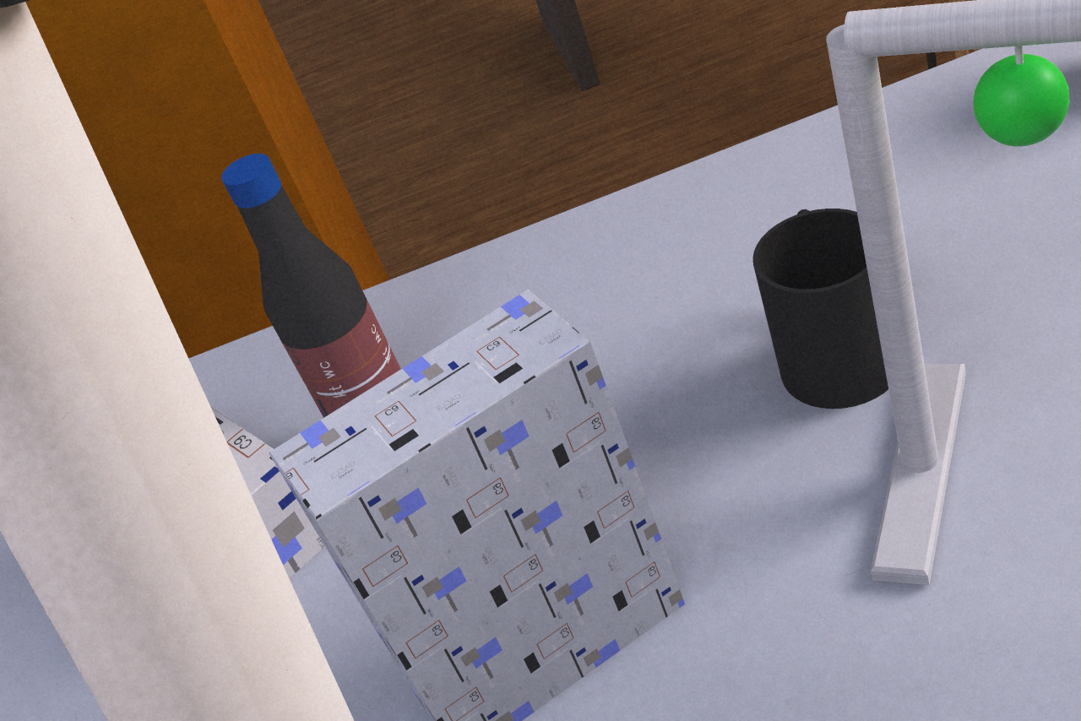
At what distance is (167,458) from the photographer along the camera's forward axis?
0.39 metres

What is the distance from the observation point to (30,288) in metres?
0.36

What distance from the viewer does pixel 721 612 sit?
76.5 cm

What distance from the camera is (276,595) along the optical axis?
0.43 meters

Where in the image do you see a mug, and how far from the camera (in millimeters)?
(825, 319), 803 millimeters

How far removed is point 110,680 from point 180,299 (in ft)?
4.71

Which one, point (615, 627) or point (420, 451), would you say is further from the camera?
point (615, 627)

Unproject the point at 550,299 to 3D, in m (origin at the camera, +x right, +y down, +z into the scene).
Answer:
(0.007, -0.045, 1.014)

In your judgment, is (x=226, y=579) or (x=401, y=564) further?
(x=401, y=564)

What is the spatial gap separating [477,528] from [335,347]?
23.3cm

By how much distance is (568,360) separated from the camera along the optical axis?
64.6 cm

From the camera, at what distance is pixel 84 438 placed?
0.38 meters

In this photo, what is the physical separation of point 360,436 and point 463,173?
2229 millimetres

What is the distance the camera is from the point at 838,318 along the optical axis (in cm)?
80.3

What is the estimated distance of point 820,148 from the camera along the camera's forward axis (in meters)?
1.05

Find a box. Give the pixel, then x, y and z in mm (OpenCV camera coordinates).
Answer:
(489,516), at (-25, 75, 666)

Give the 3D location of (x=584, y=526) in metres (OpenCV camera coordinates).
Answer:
(0.022, 0.084, 0.704)

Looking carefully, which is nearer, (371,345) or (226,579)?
(226,579)

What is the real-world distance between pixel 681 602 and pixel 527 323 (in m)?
0.20
